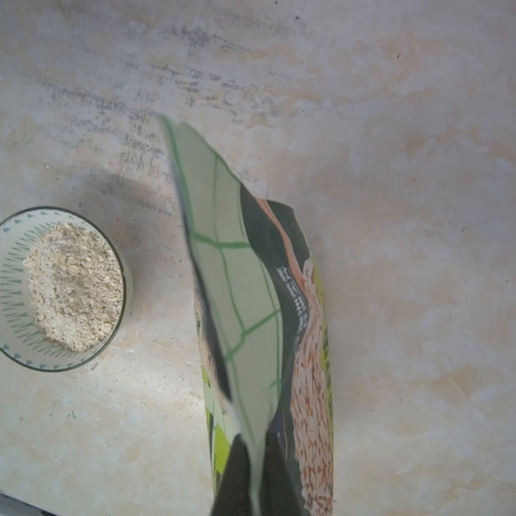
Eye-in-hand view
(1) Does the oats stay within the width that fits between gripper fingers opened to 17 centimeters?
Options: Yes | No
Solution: Yes
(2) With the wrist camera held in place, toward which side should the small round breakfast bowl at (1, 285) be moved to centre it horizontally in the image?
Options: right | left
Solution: right
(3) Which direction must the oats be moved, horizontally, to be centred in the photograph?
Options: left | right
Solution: right
